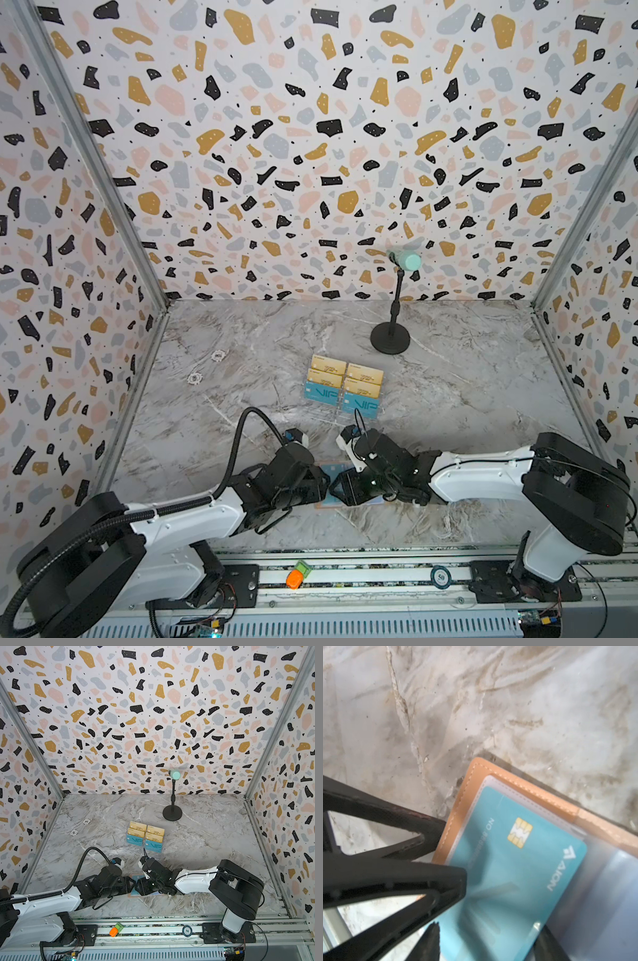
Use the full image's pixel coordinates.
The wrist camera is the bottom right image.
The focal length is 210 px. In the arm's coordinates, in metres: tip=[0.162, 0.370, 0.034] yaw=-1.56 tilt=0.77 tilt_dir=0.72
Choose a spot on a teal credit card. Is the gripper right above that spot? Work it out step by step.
Teal credit card: at (514, 876)
Where the gripper would land: (490, 930)
Offset right in the image: about 0.013 m
Offset up in the image: about 0.024 m
Image right, in the arm's axes = (cos(yaw), sin(yaw)) = (cos(-1.56), sin(-1.56)) = (0.011, -1.000)
Image up, in the arm's axes = (-sin(yaw), cos(yaw)) = (1.000, 0.011)
Move = offset right * image right + offset up * image up = 0.013 * (0.011, -1.000) + 0.024 * (1.000, 0.011) = (0.024, -0.013) m
Target = tip + move = (0.162, 0.370) + (0.024, -0.013) = (0.186, 0.357) m
Distance to move = sqrt(0.024^2 + (-0.013)^2) = 0.027 m
Lined up (within 0.02 m)? 0.027 >= 0.02, so no
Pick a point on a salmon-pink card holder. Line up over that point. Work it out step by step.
Salmon-pink card holder: at (611, 830)
Where the gripper would land: (490, 930)
Offset right in the image: about 0.051 m
Offset up in the image: about 0.043 m
Image right, in the arm's axes = (cos(yaw), sin(yaw)) = (cos(-1.56), sin(-1.56)) = (0.011, -1.000)
Image up, in the arm's axes = (-sin(yaw), cos(yaw)) = (1.000, 0.011)
Move = offset right * image right + offset up * image up = 0.051 * (0.011, -1.000) + 0.043 * (1.000, 0.011) = (0.044, -0.051) m
Target = tip + move = (0.162, 0.370) + (0.044, -0.051) = (0.206, 0.319) m
Distance to move = sqrt(0.044^2 + (-0.051)^2) = 0.067 m
Already lined up (within 0.02 m)? 0.067 >= 0.02, so no
